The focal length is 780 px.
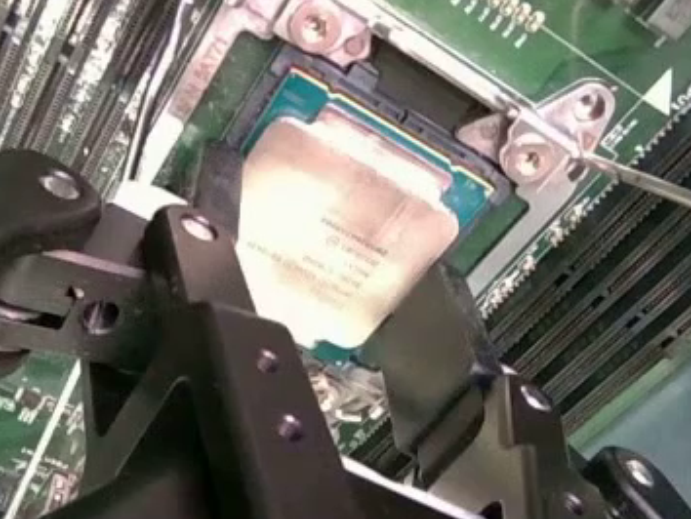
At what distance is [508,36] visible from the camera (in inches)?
5.46

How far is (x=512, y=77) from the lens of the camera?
0.143 meters

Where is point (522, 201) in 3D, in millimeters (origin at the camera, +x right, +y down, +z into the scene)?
(34, -11, 156)

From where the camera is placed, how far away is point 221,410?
0.248 ft

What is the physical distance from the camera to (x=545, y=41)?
139 mm

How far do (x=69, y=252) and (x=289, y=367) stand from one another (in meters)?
0.034

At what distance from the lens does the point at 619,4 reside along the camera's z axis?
0.449ft

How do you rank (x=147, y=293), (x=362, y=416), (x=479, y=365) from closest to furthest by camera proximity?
(x=147, y=293)
(x=479, y=365)
(x=362, y=416)

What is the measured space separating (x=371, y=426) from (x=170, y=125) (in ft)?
0.291

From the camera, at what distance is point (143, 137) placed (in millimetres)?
144

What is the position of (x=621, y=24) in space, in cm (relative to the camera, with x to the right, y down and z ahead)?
(4.7, -4.0, 13.9)

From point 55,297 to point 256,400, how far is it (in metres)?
0.036

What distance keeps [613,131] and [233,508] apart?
111mm

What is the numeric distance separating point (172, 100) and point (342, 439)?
3.72 inches

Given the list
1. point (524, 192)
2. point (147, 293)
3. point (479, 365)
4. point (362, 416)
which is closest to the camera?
point (147, 293)

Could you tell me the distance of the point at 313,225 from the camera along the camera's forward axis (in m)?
0.148

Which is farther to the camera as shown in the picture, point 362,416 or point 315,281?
point 362,416

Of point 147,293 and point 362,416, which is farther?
point 362,416

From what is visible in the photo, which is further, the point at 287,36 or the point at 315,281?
the point at 315,281

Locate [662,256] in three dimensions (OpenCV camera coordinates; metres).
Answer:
(0.064, 0.000, 0.164)

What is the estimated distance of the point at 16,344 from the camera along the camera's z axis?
0.320ft

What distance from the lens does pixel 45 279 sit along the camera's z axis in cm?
9.6
